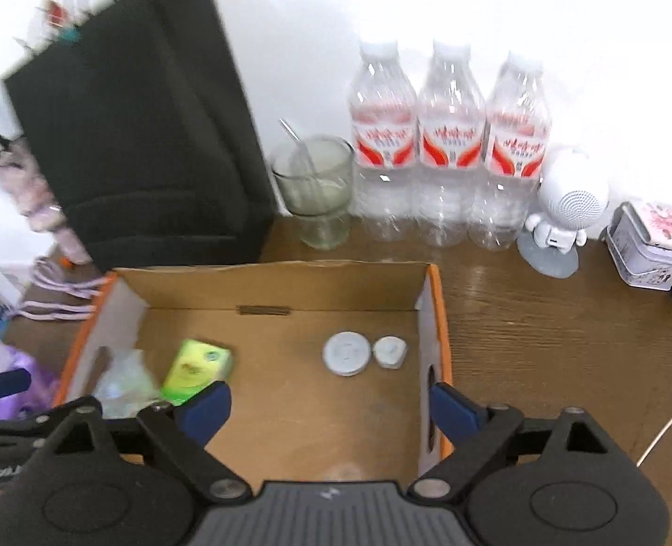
Prompt: Which one is closer up, the orange-rimmed cardboard box at pixel (436, 314) or the green tissue pack at pixel (196, 366)? Use a full sentence.
Response: Between the orange-rimmed cardboard box at pixel (436, 314) and the green tissue pack at pixel (196, 366), the one that comes first in depth is the orange-rimmed cardboard box.

Prompt: what depth is the spot at pixel (65, 388) at
(Unit: centimetres) Round it. Use a full sentence.
Response: The image puts the spot at pixel (65, 388) at a depth of 23 cm.

Prompt: How far away does the black paper bag at pixel (144, 155) sit from the point where this was shot? (Unit: centimetres) Round it. Use a full sentence.
Response: From the lens, the black paper bag at pixel (144, 155) is about 28 cm away.

Prompt: In terms of distance to the camera, which is greater: the spot at pixel (405, 63) or the spot at pixel (347, 104)? Use a full sentence.
Response: Of the pair the spot at pixel (405, 63) and the spot at pixel (347, 104), the one farther out is the spot at pixel (347, 104).

Prompt: State how much farther from the camera the spot at pixel (160, 373) is than the spot at pixel (126, 83). (Unit: centimetres) Round it. Use a full sentence.
Response: Compared with the spot at pixel (126, 83), the spot at pixel (160, 373) is farther from the lens by 9 cm.

Prompt: What distance separates the small white cap at pixel (390, 352) from the round white lid at pixel (347, 353)? (Unit: centimetres) Round it. Reply in plain English.
Response: Straight-line distance, the small white cap at pixel (390, 352) to the round white lid at pixel (347, 353): 4 cm.

Prompt: The spot at pixel (407, 246) vs the spot at pixel (548, 114), which is nearer the lens? Use a full sentence.
Response: Of the spot at pixel (407, 246) and the spot at pixel (548, 114), the lower depth value goes to the spot at pixel (548, 114).

Prompt: How far back from the lens is the round white lid at pixel (347, 353)? (Unit: centimetres) Round it. Use a full sentence.
Response: Along the camera's viewing axis, the round white lid at pixel (347, 353) is 29 cm out.

